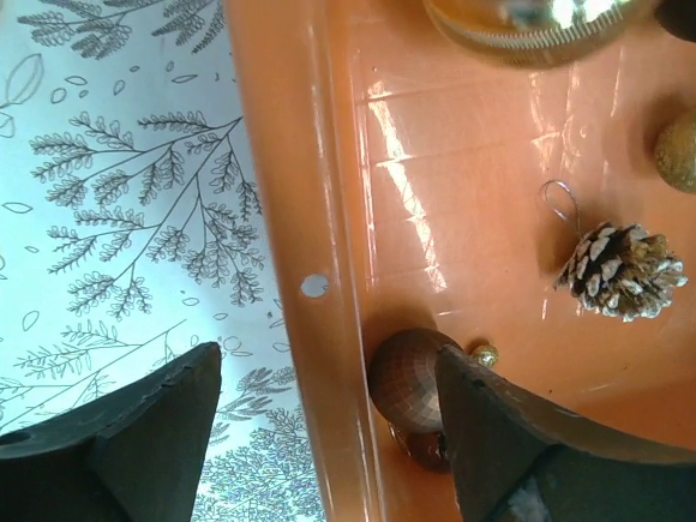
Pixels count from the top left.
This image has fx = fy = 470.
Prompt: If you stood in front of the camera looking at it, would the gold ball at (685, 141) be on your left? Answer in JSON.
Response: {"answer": "yes"}

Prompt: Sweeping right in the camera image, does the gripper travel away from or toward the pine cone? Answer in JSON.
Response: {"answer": "toward"}

